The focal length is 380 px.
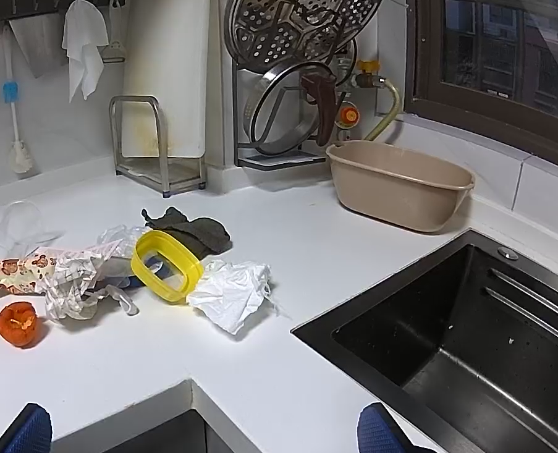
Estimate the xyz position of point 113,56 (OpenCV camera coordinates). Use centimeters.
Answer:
(-29.5, -34.7, 63.8)

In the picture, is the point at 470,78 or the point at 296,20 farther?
the point at 470,78

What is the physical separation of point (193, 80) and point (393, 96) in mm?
405

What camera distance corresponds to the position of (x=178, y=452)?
0.29 m

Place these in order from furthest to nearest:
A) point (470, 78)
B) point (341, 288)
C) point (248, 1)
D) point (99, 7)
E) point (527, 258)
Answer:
point (470, 78)
point (99, 7)
point (527, 258)
point (248, 1)
point (341, 288)

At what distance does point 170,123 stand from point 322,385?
45.4 centimetres

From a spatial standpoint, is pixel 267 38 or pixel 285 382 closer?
pixel 285 382

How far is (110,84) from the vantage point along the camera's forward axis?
67.8cm

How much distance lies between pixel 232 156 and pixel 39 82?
0.39 metres

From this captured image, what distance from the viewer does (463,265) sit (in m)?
0.54

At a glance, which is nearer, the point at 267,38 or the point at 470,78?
the point at 267,38

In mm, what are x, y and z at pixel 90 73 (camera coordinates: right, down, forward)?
(-307, -286, 572)

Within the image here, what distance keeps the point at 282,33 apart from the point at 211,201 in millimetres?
298

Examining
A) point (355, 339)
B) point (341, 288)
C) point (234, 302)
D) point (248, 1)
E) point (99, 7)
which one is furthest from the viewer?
point (99, 7)

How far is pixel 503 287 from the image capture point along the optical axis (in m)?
0.50

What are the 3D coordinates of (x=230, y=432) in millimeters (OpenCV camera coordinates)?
(-30, 139, 229)

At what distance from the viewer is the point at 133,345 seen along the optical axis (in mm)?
276

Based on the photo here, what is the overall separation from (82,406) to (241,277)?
0.17 m

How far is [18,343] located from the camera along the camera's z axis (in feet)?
0.82

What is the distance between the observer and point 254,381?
0.838 feet

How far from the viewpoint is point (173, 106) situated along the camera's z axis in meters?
0.55

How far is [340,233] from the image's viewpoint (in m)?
0.51

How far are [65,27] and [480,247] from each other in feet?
2.52
